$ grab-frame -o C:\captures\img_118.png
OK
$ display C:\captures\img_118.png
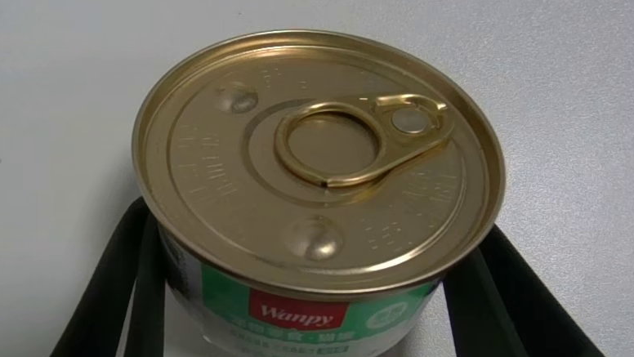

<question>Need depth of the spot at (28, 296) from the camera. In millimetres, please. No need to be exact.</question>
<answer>approximately 149 mm</answer>
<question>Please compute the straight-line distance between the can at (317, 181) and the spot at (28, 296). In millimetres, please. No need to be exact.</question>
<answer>approximately 106 mm</answer>
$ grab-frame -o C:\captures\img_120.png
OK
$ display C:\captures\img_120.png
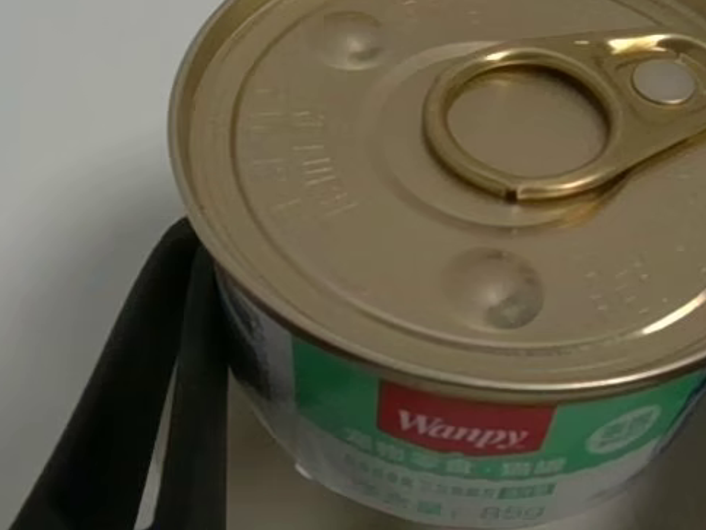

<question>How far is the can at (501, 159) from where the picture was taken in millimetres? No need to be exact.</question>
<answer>approximately 103 mm</answer>
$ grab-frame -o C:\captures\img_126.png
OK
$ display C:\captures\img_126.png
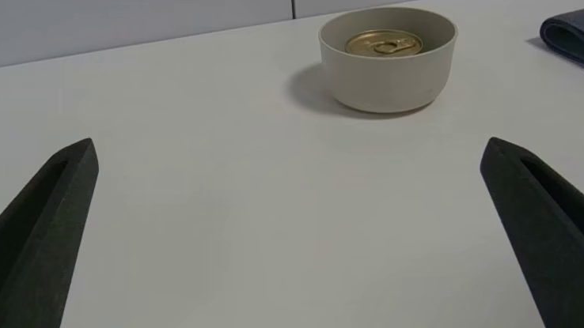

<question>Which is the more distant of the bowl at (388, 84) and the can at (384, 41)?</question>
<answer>the can</answer>
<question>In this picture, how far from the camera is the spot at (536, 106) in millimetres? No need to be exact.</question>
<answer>approximately 437 mm</answer>
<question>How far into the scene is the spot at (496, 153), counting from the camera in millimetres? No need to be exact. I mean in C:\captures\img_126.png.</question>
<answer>approximately 117 mm</answer>
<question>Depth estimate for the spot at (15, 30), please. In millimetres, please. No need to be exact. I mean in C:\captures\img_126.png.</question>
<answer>approximately 581 mm</answer>
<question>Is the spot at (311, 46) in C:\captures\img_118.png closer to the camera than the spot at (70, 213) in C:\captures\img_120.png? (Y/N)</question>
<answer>Y</answer>
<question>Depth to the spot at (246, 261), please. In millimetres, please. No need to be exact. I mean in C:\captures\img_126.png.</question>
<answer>approximately 314 mm</answer>
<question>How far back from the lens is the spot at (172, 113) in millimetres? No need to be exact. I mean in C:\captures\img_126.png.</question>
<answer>approximately 474 mm</answer>
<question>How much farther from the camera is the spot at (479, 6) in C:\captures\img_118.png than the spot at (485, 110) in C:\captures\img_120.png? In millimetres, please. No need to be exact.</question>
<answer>69 mm</answer>
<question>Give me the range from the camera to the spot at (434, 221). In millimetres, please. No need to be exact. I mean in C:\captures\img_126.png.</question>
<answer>approximately 335 mm</answer>
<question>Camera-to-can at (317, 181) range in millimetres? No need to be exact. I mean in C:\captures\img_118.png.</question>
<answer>approximately 99 mm</answer>
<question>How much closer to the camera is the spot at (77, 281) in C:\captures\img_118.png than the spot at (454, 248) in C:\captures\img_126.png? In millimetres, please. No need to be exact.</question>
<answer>165 mm</answer>
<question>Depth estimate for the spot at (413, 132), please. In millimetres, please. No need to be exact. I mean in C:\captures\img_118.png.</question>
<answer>approximately 110 mm</answer>
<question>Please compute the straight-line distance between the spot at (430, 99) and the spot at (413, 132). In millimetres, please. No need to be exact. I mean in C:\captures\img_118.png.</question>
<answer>approximately 10 mm</answer>
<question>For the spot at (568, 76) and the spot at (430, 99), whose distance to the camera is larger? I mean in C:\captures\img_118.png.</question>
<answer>the spot at (568, 76)</answer>
